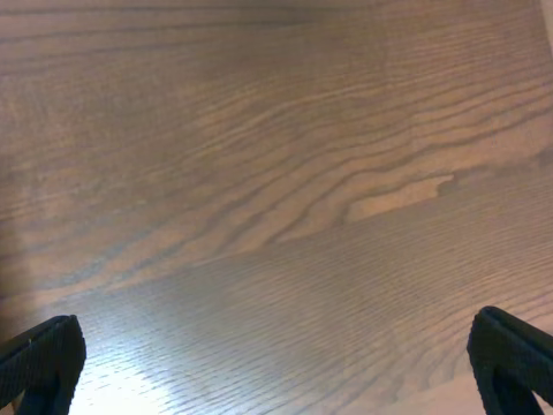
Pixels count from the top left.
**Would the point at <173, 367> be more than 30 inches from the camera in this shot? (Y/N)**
N.

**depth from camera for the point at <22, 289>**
About 11.6 inches.

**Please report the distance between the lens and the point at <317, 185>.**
About 13.8 inches.

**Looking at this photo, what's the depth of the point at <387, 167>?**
About 14.4 inches.

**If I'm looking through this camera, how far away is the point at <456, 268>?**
About 14.9 inches.

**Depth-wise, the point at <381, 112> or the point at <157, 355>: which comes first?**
The point at <157, 355>.

